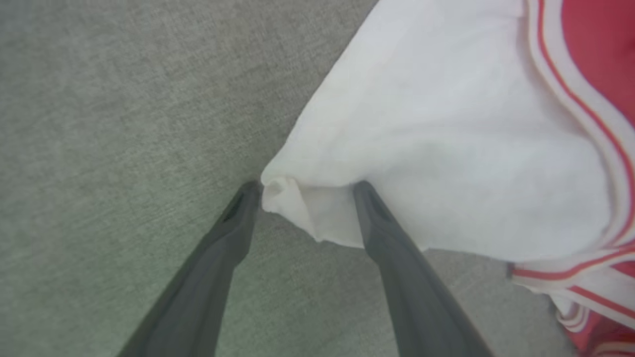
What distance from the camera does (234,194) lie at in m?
0.091

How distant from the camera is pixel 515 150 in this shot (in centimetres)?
10.5

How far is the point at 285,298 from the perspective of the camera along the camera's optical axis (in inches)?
3.94

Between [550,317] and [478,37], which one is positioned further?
[550,317]

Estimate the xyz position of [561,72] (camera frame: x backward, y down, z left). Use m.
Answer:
(-0.104, -0.045, -0.112)

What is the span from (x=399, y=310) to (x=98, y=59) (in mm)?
124

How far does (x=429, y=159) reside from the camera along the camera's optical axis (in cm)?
10.2

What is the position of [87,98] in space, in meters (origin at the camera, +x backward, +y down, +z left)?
(-0.082, -0.025, 0.079)

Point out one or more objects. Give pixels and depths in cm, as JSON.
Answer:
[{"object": "white sleeve", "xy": [446, 148], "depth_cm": 10.1}]

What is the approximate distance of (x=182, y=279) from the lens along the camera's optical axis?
0.061 m

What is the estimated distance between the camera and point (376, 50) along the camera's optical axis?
0.092 m

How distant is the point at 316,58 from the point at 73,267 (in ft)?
0.394

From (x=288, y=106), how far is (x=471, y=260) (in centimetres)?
11.3

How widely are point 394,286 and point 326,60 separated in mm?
79

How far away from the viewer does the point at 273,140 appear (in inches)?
3.56

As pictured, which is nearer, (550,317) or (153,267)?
(153,267)

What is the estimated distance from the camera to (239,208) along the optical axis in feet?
0.278

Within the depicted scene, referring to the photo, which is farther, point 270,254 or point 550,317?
point 550,317
